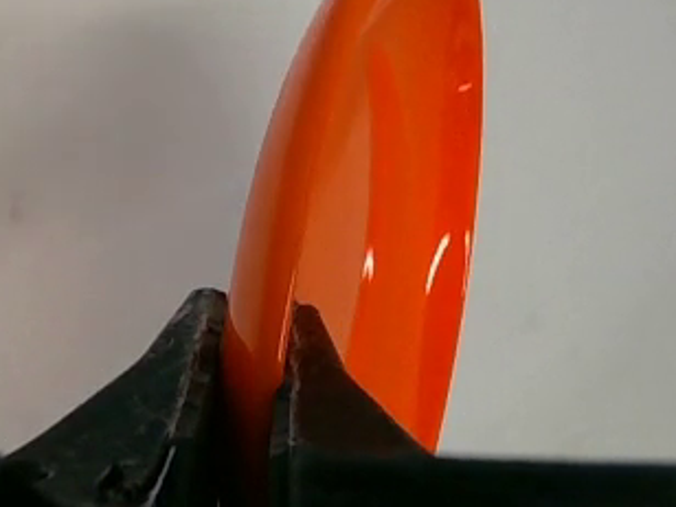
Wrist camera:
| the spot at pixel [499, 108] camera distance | 43.4 cm. |
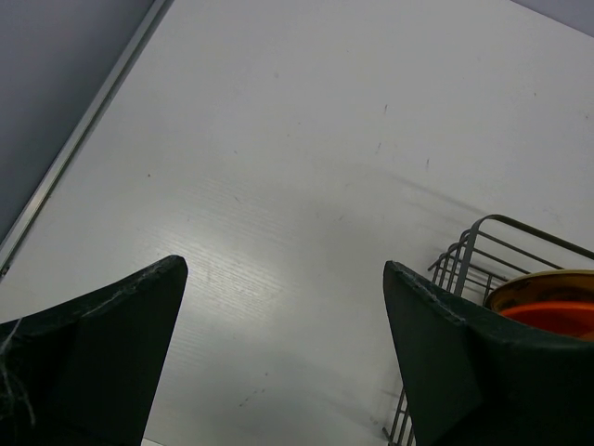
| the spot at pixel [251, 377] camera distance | 35.5 cm. |
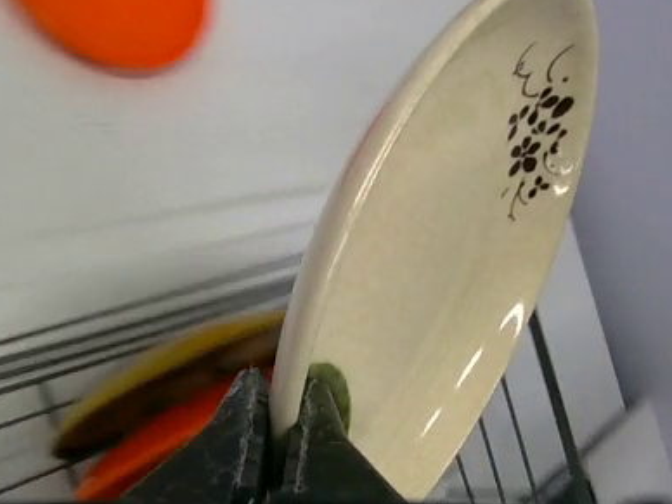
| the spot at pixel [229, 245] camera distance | 46.6 cm. |
